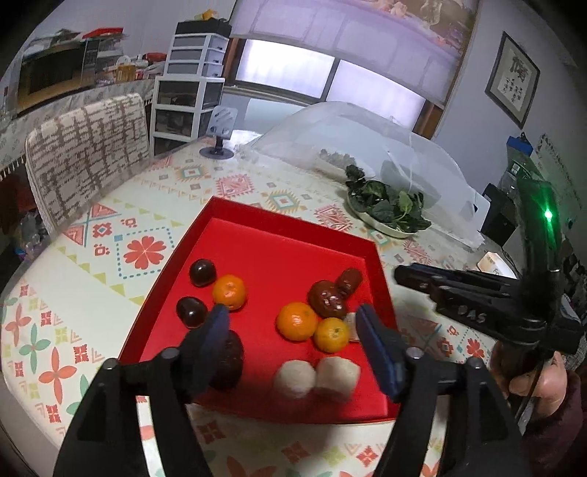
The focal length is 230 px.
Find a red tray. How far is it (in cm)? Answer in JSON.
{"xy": [278, 254], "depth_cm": 27.7}
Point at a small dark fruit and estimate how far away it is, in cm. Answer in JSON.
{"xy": [202, 270], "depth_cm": 19.9}
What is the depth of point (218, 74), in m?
1.09
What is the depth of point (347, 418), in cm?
14.9
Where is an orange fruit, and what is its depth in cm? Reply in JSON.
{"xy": [296, 321], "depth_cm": 18.1}
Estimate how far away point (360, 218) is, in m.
0.42
